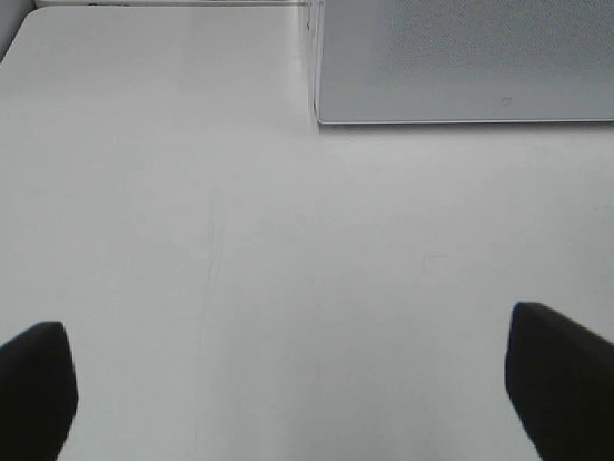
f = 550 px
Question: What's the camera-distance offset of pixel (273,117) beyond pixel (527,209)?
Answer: approx. 7.6 cm

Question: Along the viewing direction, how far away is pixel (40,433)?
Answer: approx. 10.6 cm

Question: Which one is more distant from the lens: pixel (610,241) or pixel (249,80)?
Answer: pixel (249,80)

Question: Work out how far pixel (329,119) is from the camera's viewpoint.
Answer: approx. 51.8 cm

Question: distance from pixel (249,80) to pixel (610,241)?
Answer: approx. 37.5 cm

